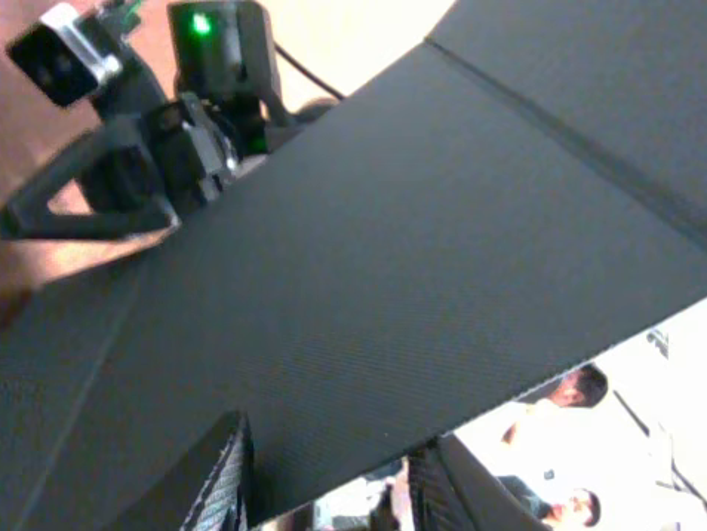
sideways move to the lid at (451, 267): Right: 1 inch.
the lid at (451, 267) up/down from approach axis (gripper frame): Up: 1 inch.
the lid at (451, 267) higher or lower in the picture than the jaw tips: Higher.
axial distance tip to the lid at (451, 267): 1 inch.
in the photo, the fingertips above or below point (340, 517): Above.
